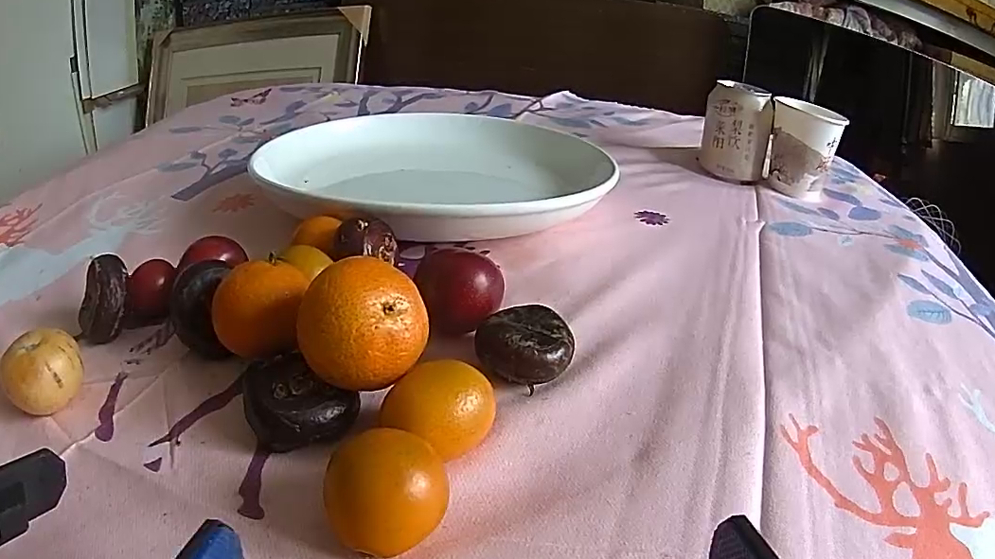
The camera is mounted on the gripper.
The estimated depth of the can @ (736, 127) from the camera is 0.461 m.
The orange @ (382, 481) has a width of 0.037 m.
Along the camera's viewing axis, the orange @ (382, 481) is 0.159 m out.
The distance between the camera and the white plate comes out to 0.434 m.
